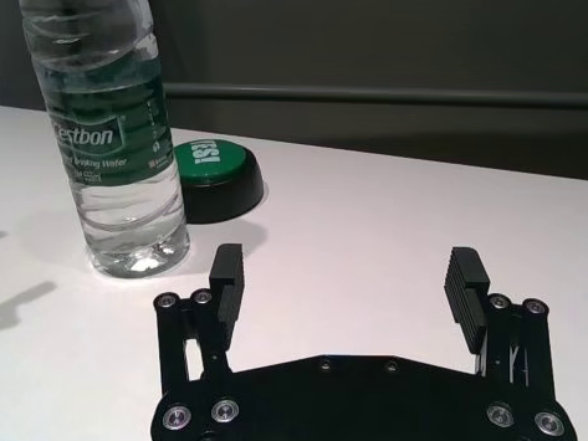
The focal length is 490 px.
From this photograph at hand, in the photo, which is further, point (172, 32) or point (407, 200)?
point (172, 32)

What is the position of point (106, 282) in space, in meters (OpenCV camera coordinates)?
(-0.111, 0.037, 0.296)

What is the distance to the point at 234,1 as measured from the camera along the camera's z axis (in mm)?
832

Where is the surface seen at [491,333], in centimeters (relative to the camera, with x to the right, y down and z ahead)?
(5.4, 3.1, 13.2)

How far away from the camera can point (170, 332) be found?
5.38 inches

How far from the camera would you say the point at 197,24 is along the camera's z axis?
34.18 inches

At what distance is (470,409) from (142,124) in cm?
20.9

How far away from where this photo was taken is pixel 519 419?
3.91 inches

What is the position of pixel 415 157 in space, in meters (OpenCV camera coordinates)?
(0.239, -0.125, 0.948)

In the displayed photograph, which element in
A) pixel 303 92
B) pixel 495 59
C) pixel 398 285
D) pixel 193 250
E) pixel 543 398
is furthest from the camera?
pixel 495 59

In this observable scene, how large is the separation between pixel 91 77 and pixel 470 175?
29.7 centimetres

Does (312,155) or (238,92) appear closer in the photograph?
(312,155)

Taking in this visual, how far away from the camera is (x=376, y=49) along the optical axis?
0.84 m

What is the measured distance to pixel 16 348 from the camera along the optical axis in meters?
0.26

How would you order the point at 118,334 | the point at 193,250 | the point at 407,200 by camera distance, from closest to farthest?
1. the point at 118,334
2. the point at 193,250
3. the point at 407,200

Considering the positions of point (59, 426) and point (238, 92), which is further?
point (238, 92)

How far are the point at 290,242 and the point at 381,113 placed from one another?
0.65 meters

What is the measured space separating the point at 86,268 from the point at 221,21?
66.8cm

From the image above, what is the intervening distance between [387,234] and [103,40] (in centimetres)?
20.7

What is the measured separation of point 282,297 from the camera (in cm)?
28.2

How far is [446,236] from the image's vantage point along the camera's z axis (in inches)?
12.89

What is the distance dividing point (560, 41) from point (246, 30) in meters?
0.53

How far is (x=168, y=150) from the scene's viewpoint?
0.909 ft
